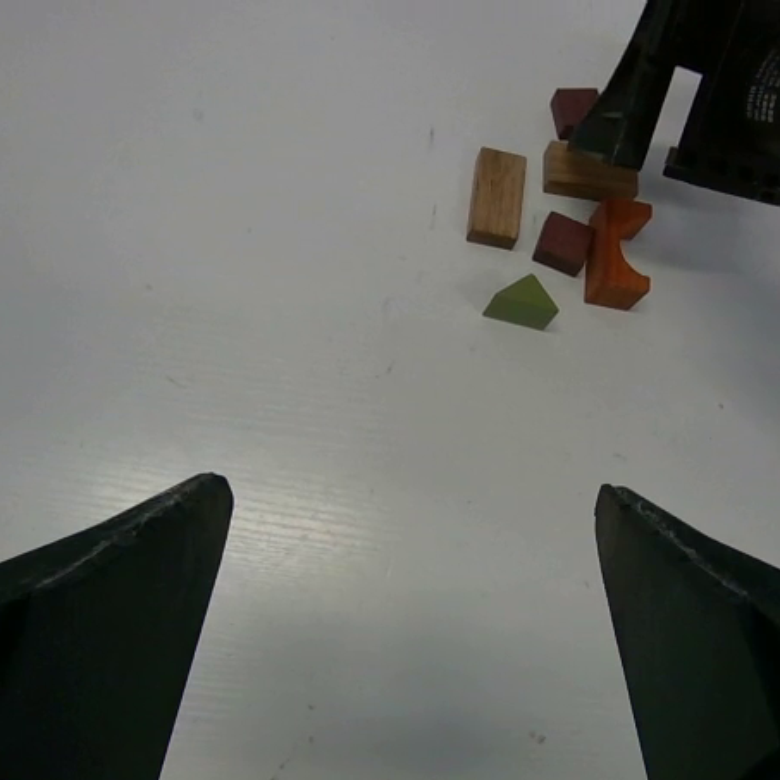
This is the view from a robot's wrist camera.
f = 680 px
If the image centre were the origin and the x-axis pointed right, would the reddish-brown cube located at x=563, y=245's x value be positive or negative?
Positive.

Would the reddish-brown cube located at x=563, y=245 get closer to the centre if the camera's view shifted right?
Yes.

